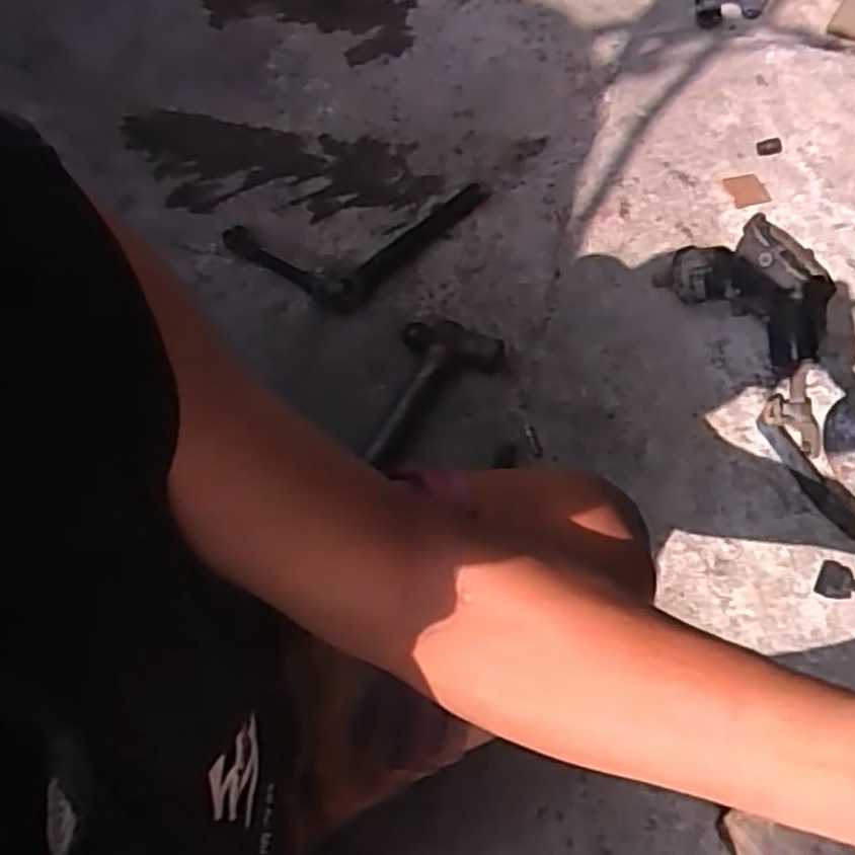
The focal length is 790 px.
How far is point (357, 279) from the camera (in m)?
0.973
